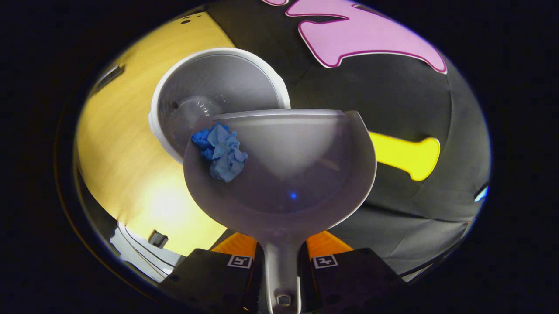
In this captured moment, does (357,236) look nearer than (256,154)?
No

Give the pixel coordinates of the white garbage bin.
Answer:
(209, 93)

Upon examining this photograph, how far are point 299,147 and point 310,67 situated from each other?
0.820ft

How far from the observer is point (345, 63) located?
0.188 meters

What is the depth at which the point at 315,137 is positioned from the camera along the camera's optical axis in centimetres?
17.0

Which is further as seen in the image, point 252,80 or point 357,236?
point 357,236

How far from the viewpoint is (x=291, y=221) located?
0.427ft

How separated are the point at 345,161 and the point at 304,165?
0.052 m

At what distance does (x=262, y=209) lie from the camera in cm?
14.9

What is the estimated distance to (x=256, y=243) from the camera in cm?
9.3

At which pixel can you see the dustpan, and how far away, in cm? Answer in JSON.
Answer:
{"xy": [284, 183], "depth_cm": 16.2}

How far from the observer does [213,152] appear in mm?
150

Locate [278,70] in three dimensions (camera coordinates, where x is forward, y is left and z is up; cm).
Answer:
(32.6, 0.4, 29.6)

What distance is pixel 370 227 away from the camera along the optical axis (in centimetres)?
45.9

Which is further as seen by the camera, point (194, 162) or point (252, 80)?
point (252, 80)

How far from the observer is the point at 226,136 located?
0.158 meters

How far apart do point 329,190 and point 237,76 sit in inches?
10.44

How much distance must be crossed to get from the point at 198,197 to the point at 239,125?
0.371ft

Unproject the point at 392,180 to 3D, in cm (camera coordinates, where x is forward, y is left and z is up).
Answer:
(32.7, -35.0, -7.0)
